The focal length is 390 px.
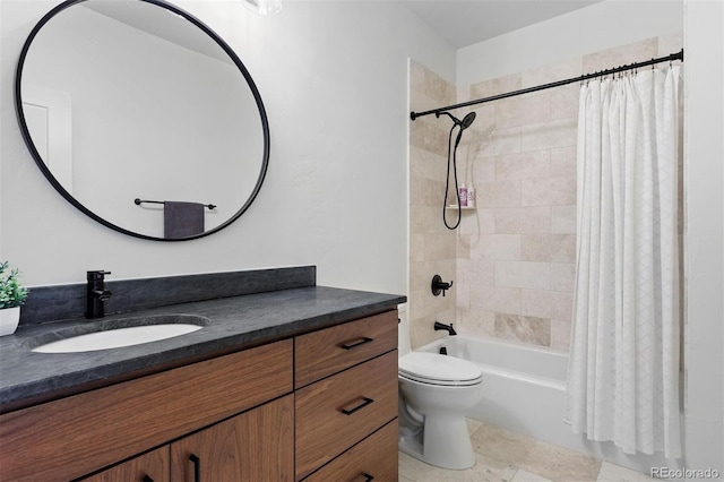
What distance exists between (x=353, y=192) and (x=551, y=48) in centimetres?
177

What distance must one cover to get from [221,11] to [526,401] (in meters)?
2.45

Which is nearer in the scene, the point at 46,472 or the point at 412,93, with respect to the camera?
the point at 46,472

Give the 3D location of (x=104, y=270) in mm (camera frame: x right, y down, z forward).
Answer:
(-784, 91, 1195)

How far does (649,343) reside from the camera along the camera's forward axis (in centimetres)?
188

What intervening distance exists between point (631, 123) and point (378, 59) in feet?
4.53

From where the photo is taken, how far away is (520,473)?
1894mm

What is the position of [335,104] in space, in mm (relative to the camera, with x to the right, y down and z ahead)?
(-135, -691, 1987)

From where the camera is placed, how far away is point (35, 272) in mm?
1072

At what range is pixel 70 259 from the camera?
1.14m

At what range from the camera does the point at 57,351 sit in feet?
3.10

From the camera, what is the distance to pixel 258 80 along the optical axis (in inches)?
64.3

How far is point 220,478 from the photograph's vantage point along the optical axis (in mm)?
877

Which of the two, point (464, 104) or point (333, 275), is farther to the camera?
point (464, 104)

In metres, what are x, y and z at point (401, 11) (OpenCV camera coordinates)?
(0.24, -1.43, 2.45)

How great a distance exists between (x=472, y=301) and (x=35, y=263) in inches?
102

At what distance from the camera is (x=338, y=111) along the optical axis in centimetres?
201

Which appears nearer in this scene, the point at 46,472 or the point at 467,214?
the point at 46,472

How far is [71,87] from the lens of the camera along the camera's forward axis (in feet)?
3.77

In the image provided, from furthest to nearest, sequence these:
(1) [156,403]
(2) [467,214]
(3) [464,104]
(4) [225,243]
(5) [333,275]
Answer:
(2) [467,214] → (3) [464,104] → (5) [333,275] → (4) [225,243] → (1) [156,403]

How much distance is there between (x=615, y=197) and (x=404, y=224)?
3.76ft

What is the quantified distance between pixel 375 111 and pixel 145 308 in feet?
5.18

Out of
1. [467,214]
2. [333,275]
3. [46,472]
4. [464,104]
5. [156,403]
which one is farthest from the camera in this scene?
[467,214]
